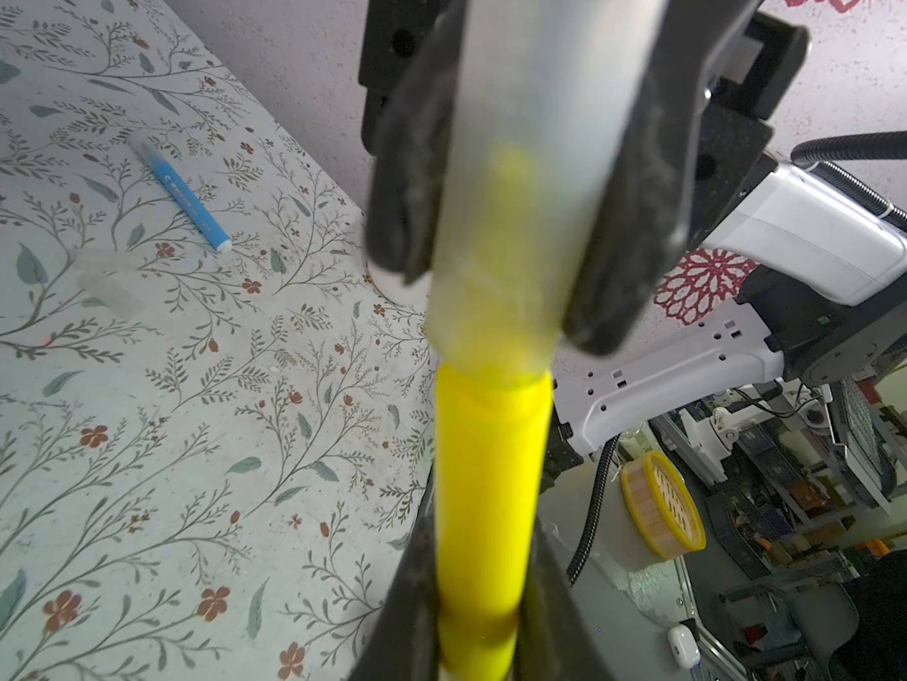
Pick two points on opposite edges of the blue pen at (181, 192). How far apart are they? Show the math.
Actual size ~ 13.6 cm
Edges: (133, 134), (229, 251)
Size in pixels = sqrt((229 - 133)**2 + (251 - 134)**2) = 151 px
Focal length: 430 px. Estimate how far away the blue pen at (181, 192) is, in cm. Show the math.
Distance from the camera = focal length * actual size / size in pixels = 430 * 13.6 / 151 = 38.7 cm
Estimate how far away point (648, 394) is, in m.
0.399
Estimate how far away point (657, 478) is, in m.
0.785
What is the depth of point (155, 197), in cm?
38.9
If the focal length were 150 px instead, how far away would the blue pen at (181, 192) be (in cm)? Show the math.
Distance from the camera = focal length * actual size / size in pixels = 150 * 13.6 / 151 = 13.5 cm
